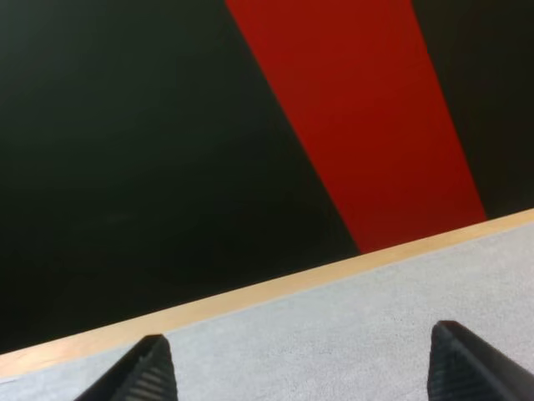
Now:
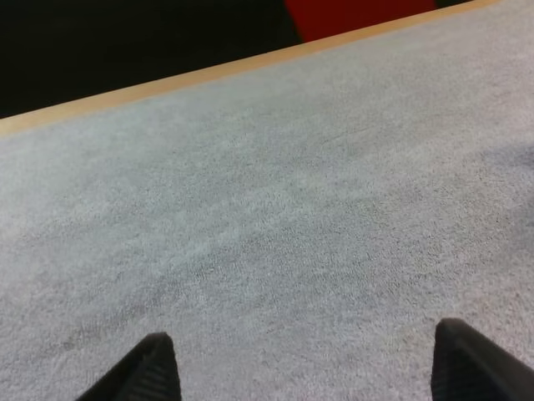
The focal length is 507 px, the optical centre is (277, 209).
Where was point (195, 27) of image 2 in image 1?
[243, 215]
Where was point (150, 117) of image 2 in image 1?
[205, 347]
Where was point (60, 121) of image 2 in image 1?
[112, 347]
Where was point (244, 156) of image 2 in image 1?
out of view
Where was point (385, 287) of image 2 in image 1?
out of view
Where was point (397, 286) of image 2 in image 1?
out of view
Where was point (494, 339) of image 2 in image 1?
out of view
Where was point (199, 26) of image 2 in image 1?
[247, 214]
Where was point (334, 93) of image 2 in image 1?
[396, 328]
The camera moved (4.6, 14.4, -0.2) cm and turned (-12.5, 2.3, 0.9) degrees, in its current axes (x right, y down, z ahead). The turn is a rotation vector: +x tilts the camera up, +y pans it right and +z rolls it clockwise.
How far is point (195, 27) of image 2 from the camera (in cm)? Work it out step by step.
In image 1: (243, 215)
Lens distortion: small
Corrected for the turn = (243, 215) rotated by (12.5, -2.3, -0.9) degrees = (221, 103)
Shift in y = 103 - 27 = 76 px
Pixels from centre = 103 - 209 = -106 px
Depth = (focal length × move down - pixels from centre × move ahead) / shift = (507 × 14.4 - (-106) × (-0.2)) / 76 = (7300.8 - 21.2) / 76 = 7279.6 / 76 = 95.8 cm
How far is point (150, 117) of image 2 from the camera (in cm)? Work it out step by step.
In image 1: (205, 347)
Lens distortion: small
Corrected for the turn = (205, 347) rotated by (12.5, -2.3, -0.9) degrees = (188, 235)
Shift in y = 235 - 117 = 118 px
Pixels from centre = 235 - 209 = 26 px
Depth = (focal length × move down - pixels from centre × move ahead) / shift = (507 × 14.4 - 26 × (-0.2)) / 118 = (7300.8 - (-5.2)) / 118 = 7306 / 118 = 61.9 cm
